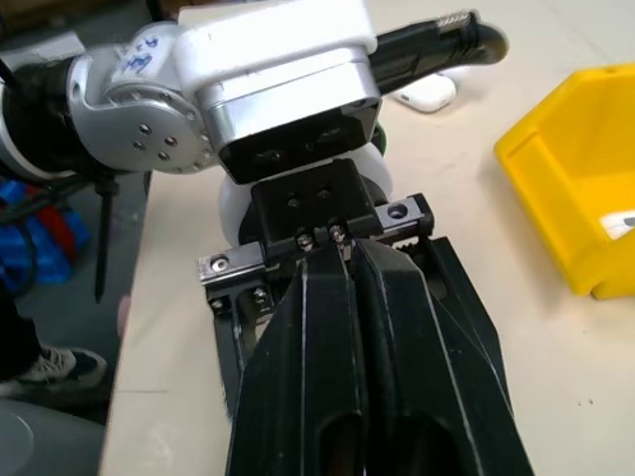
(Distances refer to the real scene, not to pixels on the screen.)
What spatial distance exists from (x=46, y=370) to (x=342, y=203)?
104.7cm

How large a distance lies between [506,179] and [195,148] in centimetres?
23.8

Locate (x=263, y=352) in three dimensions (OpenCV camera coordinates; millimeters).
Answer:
(-7, 15, 66)

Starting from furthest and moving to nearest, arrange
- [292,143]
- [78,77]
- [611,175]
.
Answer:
[611,175] → [78,77] → [292,143]

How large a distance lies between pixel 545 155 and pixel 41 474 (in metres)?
0.42

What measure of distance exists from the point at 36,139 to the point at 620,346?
31.9 centimetres

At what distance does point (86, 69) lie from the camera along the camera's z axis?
22.8cm

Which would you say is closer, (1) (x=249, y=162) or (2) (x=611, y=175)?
(1) (x=249, y=162)

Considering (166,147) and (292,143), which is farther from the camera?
(166,147)

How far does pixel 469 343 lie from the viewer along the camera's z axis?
0.07 meters

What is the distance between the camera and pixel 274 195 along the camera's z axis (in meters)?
0.15

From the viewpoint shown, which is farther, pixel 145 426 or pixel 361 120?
pixel 145 426

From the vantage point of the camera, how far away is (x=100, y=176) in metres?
0.27

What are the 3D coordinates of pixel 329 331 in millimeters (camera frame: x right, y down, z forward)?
(2, 12, 66)

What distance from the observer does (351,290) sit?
7.3 centimetres

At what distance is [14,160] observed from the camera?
25.3 centimetres

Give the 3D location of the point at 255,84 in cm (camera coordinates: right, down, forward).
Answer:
(-1.4, -3.6, 11.8)

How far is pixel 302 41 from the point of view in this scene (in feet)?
0.38

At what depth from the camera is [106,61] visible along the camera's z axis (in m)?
0.23

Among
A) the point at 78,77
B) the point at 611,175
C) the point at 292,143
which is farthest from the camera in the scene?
the point at 611,175

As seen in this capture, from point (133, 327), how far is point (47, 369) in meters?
0.85

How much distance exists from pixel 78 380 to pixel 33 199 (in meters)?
0.89

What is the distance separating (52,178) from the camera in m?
0.27
